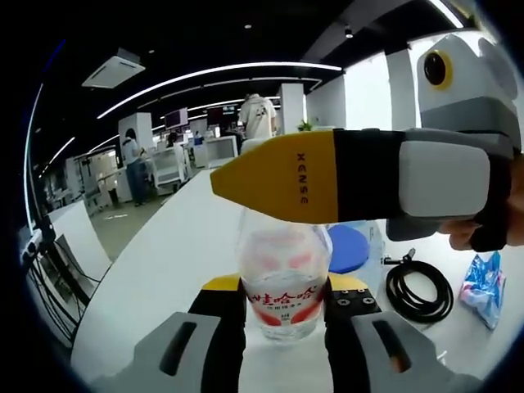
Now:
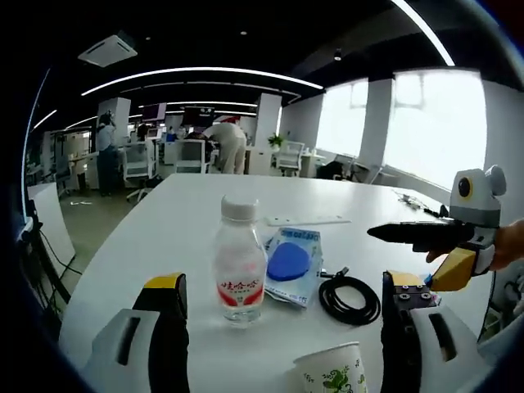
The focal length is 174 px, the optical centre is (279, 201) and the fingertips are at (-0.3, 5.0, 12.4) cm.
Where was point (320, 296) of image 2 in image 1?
[387, 288]
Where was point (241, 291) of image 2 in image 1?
[286, 307]
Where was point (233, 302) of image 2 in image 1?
[275, 321]
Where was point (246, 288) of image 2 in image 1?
[295, 301]
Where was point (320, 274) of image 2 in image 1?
[384, 261]
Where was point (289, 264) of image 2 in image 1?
[346, 251]
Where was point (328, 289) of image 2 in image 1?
[396, 278]
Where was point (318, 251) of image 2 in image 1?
[376, 233]
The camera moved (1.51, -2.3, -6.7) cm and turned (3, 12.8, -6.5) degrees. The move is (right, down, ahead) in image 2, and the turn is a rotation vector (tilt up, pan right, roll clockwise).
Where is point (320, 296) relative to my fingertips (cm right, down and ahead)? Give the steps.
Same point in image 1: (387, 288)
Lens distortion: too large to triangulate
Estimated depth ≈ 24.5 cm
Right of the camera ≈ 6.6 cm
Down from the camera ≈ 15.3 cm
From the fingertips = (right, down, depth) − fingertips = (6.6, 15.3, 24.5) − (-0.3, 5.0, 12.4) = (6.9, 10.3, 12.1) cm
Between the fingers? no
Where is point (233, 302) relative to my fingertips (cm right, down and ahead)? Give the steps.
Same point in image 1: (275, 321)
Lens distortion: noticeable, but triangulation still works here
With the camera's turn undone = (275, 321) rotated by (-3, -12.8, 6.5) degrees = (219, 337)
Disparity in y = 337 − 302 = 35 px
Pixels from centre = 337 − 201 = 136 px
Depth = (focal length × move down − pixels from centre × move ahead) / disparity = (174 × (-2.3) − 136 × (-6.7)) / 35 = (-400.2 − (-911.2)) / 35 = 511 / 35 = 14.6 cm
Right of the camera ≈ -4.5 cm
Down from the camera ≈ 9.9 cm
From the fingertips = (right, down, depth) − fingertips = (-4.5, 9.9, 14.6) − (-0.3, 5.0, 12.4) = (-4.2, 4.9, 2.2) cm
Between the fingers? no
